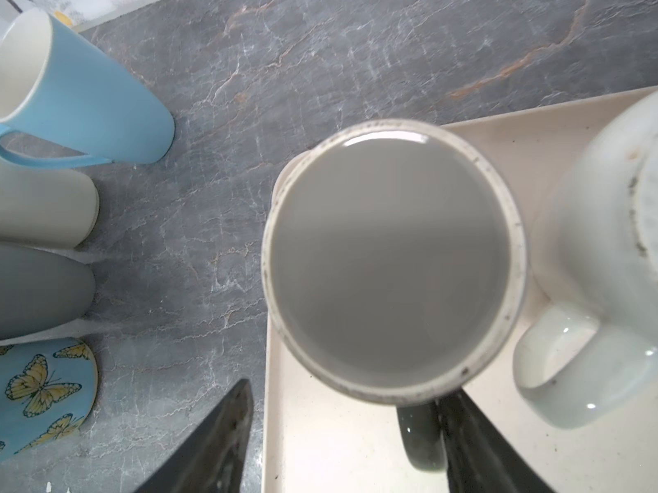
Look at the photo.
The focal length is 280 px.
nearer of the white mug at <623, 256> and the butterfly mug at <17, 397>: The white mug
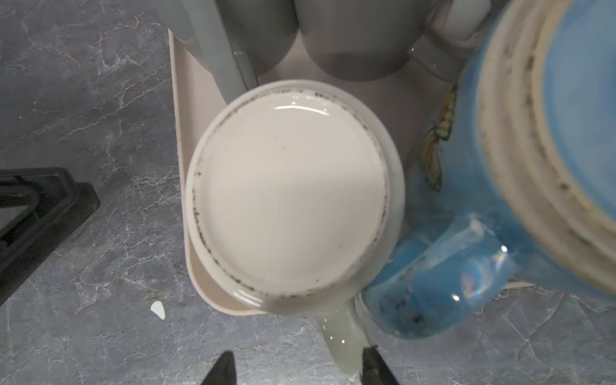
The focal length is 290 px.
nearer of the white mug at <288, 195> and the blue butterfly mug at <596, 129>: The blue butterfly mug
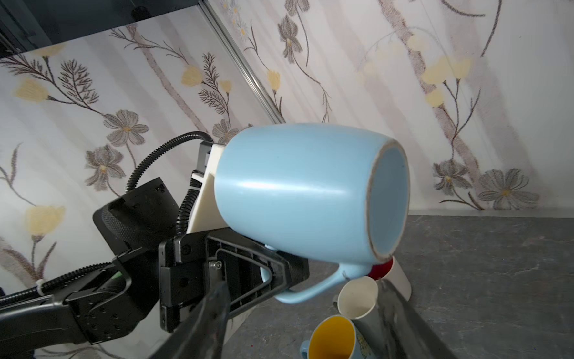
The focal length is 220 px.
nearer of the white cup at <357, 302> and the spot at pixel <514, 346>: The spot at pixel <514, 346>
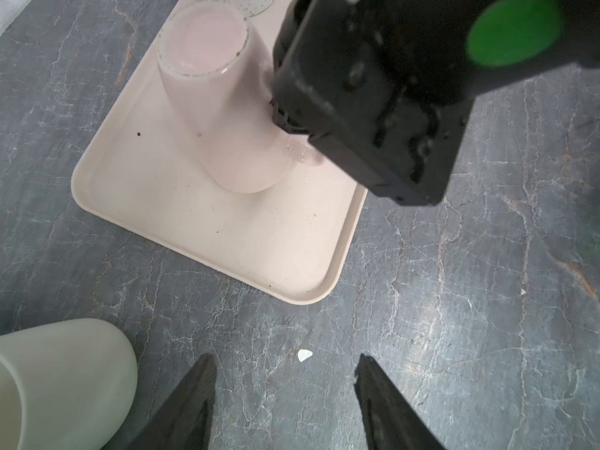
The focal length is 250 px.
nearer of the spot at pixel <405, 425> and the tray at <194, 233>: The spot at pixel <405, 425>
